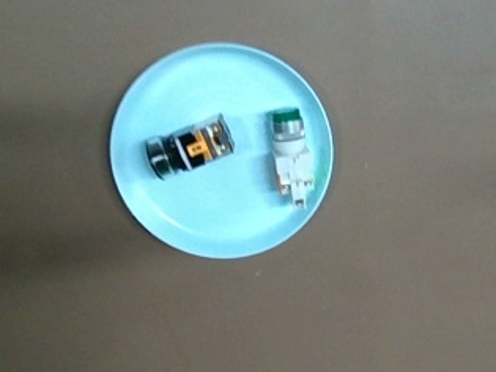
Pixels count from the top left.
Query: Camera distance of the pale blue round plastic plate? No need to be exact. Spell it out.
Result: five hundred forty-four millimetres
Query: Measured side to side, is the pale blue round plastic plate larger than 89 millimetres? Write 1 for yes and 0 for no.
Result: 1
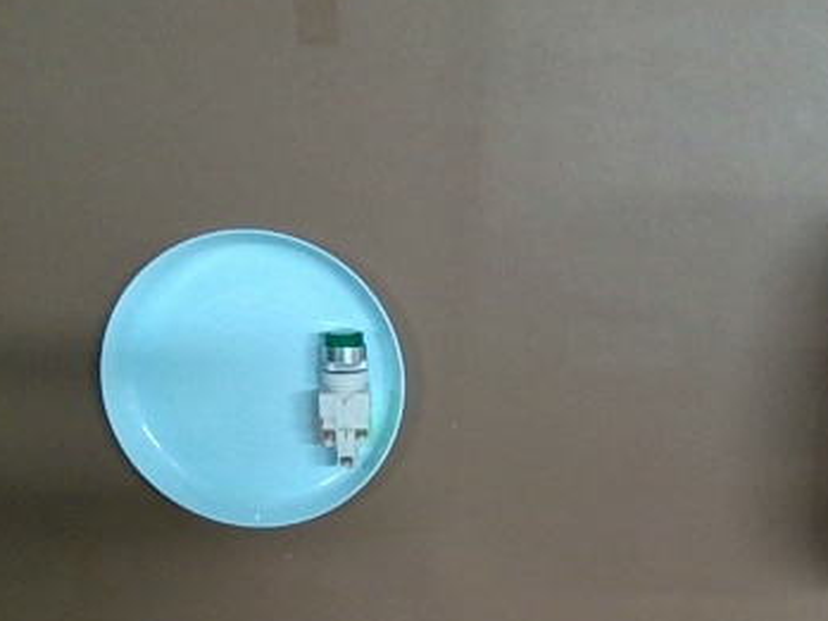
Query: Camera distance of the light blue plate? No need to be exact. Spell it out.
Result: five hundred sixty-eight millimetres
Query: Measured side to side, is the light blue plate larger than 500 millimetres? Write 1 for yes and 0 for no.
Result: 0
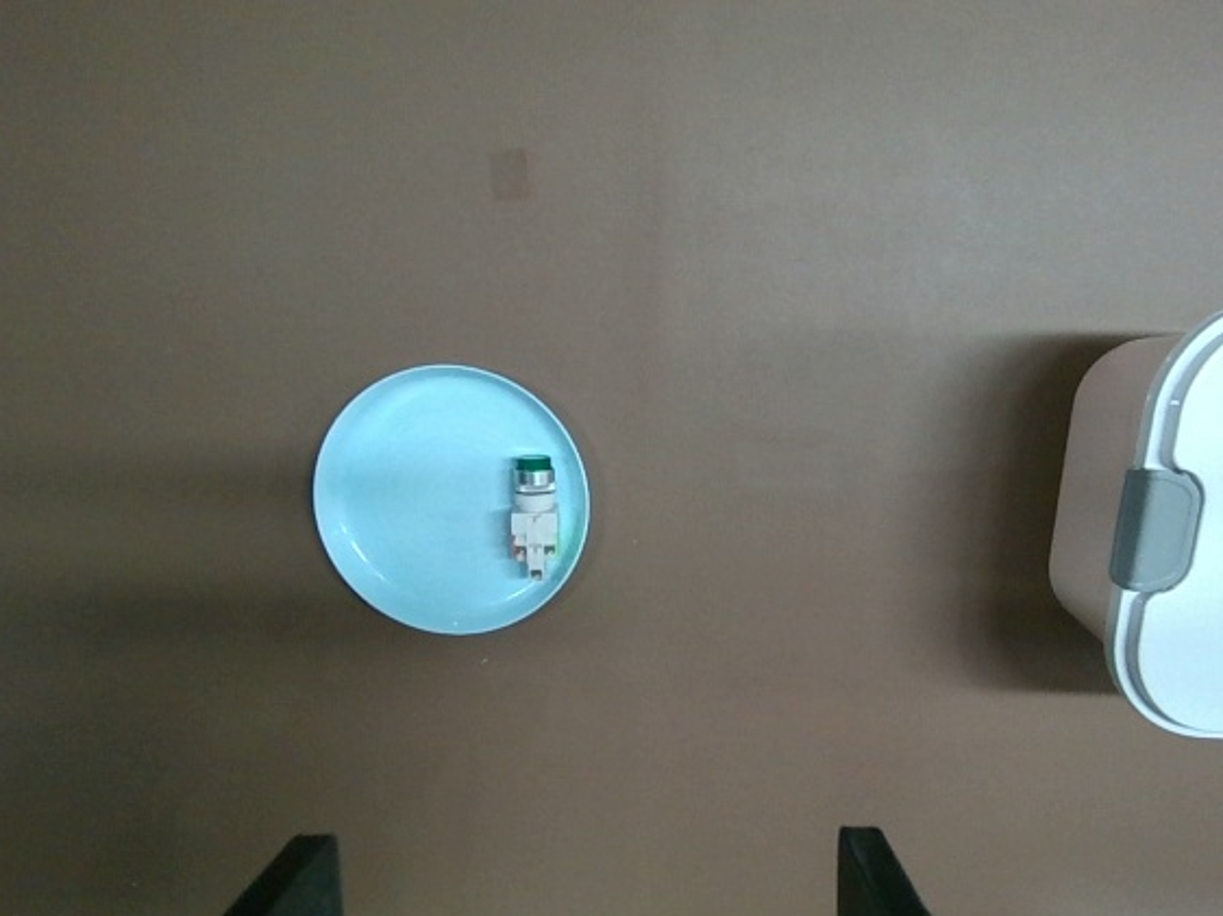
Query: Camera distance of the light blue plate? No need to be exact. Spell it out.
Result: five hundred seventy-five millimetres
